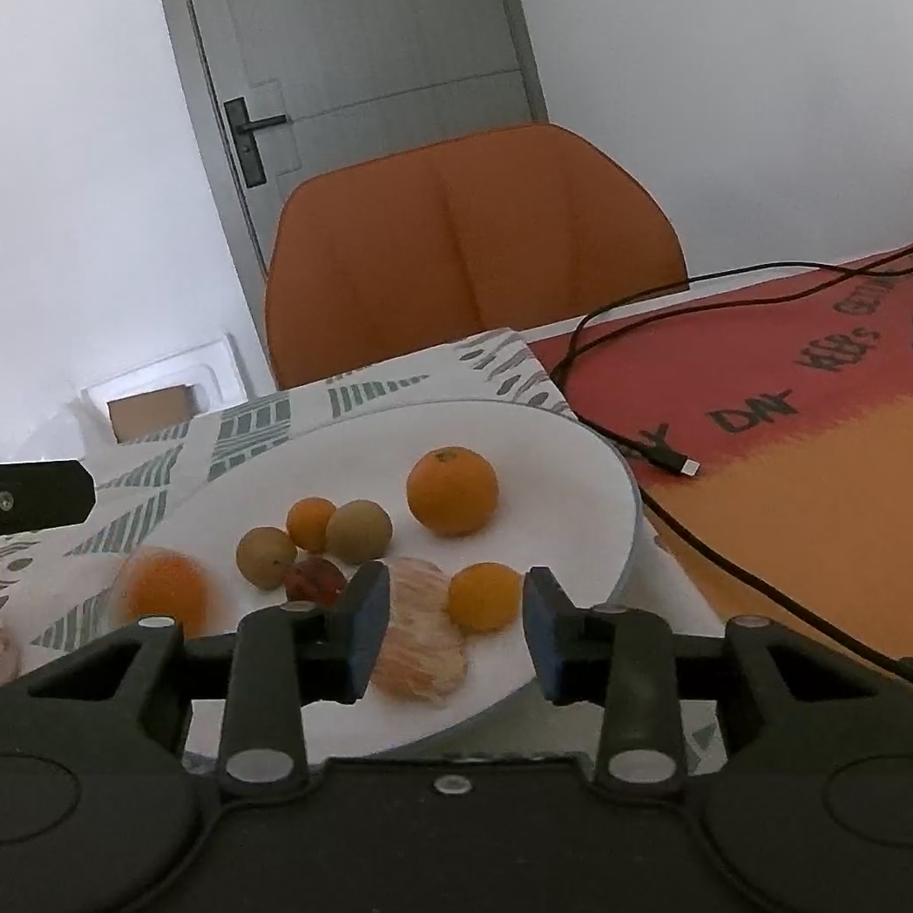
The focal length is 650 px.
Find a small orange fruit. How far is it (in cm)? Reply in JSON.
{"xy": [450, 490], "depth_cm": 26.4}
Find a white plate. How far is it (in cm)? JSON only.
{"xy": [571, 506], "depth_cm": 24.0}
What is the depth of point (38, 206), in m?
1.428
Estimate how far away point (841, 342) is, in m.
0.373
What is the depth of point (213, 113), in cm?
143.5
